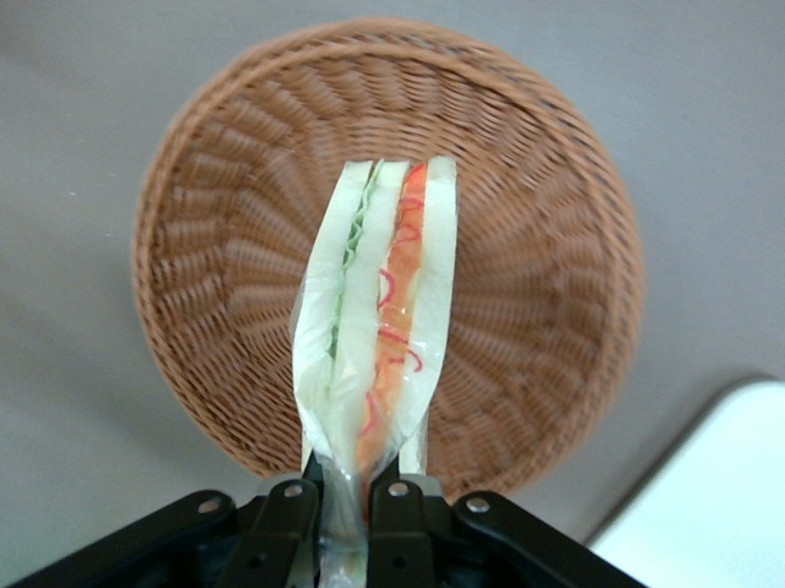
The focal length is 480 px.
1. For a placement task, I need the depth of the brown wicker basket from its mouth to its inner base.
1.8 inches
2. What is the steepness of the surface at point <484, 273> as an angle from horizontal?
2 deg
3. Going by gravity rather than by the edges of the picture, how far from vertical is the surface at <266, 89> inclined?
30 deg
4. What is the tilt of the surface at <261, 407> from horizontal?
60 deg
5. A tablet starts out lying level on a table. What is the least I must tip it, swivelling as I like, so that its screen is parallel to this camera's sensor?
18 deg
